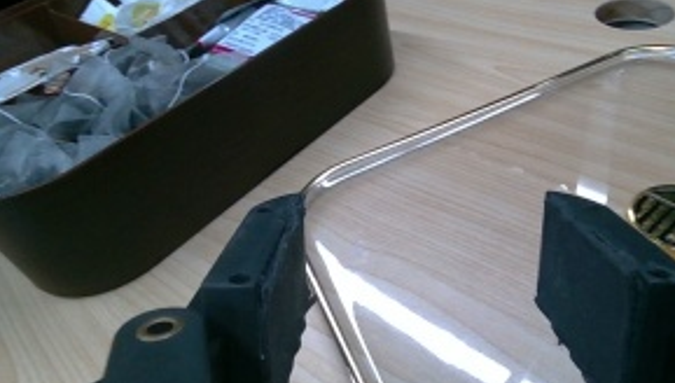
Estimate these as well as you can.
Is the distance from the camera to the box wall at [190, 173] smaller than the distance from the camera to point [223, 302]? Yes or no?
No
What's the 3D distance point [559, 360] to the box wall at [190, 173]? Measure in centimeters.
17.4
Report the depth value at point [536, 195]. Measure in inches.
8.9
